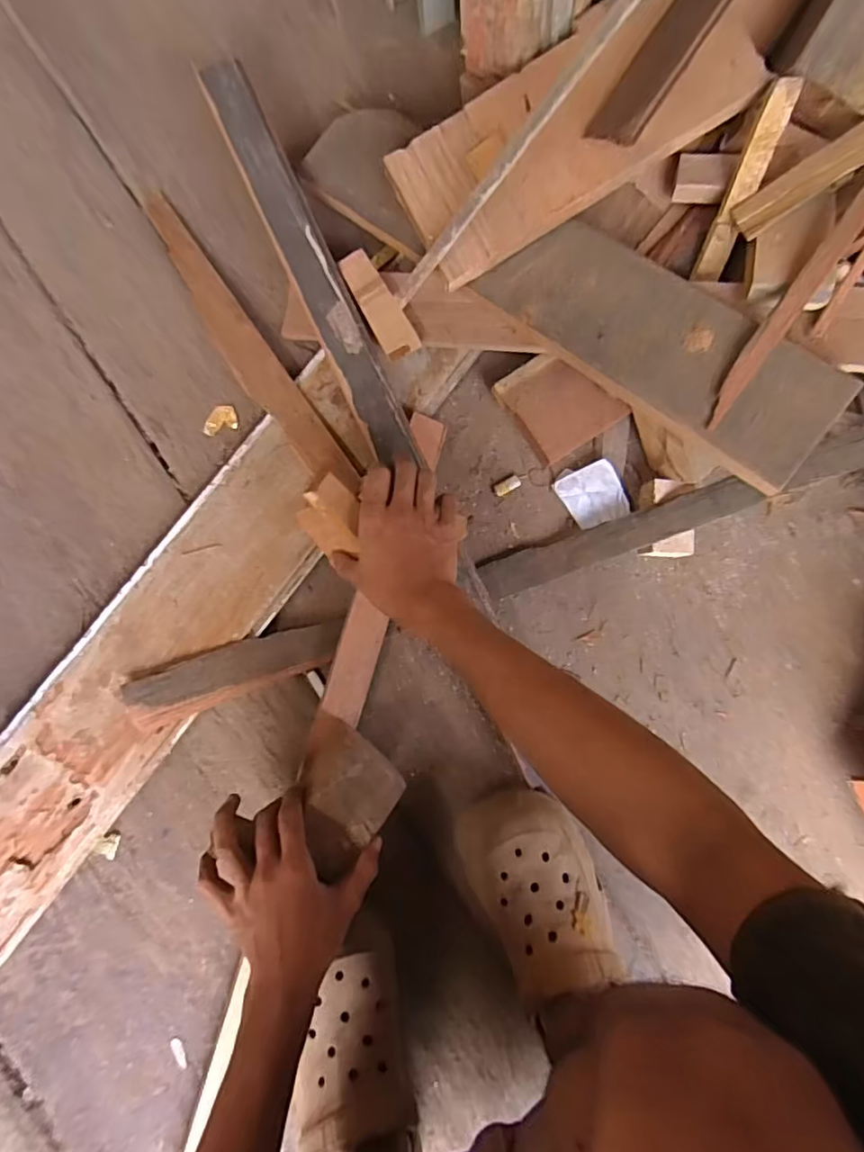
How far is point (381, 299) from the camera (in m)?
0.533
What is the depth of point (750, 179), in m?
0.478
